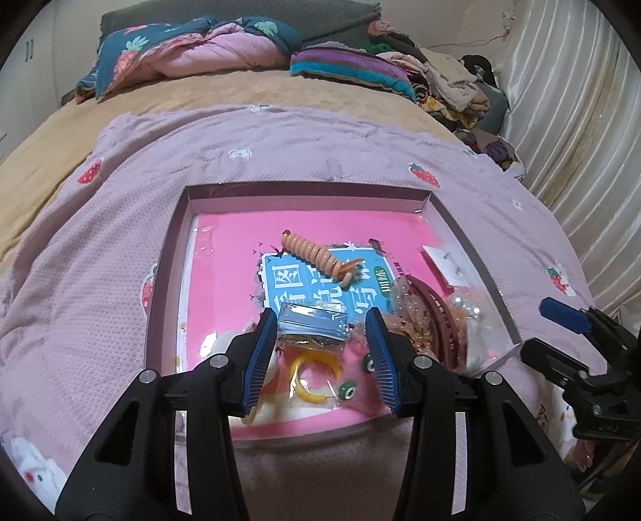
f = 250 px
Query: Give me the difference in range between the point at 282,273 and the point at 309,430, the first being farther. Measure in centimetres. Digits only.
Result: 8.2
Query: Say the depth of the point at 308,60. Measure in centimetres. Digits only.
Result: 81.0
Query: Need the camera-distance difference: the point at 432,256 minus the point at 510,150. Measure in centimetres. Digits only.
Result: -91.7
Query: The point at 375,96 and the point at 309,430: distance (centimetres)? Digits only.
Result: 102.4
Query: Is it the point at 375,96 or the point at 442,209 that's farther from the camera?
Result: point at 375,96
